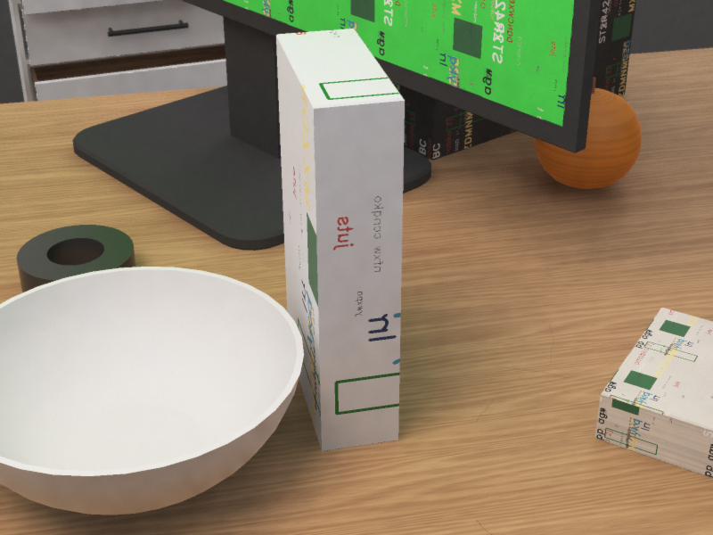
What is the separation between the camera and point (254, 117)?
2.571 feet

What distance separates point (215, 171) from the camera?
30.00 inches

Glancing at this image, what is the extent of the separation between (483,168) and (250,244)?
190 mm

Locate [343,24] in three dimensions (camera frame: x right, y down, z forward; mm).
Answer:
(-7, -141, 663)

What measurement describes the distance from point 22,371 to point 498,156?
0.391 meters

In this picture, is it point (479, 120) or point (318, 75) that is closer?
point (318, 75)

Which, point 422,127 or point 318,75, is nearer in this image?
point 318,75

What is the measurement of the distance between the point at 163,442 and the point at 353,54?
0.195 meters

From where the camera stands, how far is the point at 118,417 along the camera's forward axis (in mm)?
541

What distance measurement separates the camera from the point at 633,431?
51.9 centimetres

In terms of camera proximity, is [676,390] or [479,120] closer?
[676,390]

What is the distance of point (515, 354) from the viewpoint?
0.593 metres

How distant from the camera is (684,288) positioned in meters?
0.649

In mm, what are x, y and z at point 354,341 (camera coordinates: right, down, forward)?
(-1, 32, 498)

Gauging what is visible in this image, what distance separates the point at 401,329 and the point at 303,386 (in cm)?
7.7

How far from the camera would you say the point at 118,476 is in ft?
1.417

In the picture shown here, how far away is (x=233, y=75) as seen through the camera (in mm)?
786
